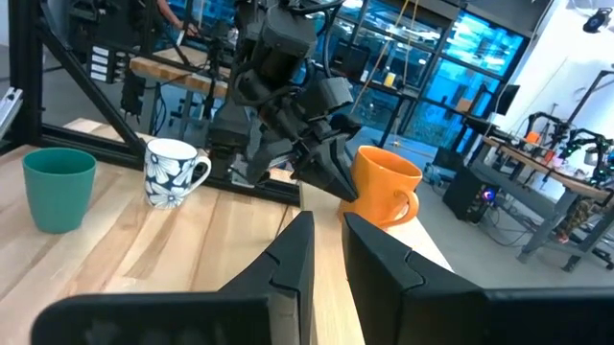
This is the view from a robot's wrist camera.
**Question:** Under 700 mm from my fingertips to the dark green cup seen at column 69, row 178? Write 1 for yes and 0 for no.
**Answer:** 1

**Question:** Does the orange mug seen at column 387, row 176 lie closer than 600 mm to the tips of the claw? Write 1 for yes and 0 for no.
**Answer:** 1

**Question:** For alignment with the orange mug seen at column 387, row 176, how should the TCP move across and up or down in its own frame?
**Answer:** 84 mm right, then 80 mm down

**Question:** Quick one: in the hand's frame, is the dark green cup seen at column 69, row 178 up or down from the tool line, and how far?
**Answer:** 92 mm down

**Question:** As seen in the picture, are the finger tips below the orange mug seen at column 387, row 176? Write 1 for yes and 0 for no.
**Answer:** 1

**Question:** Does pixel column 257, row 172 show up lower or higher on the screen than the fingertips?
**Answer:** higher

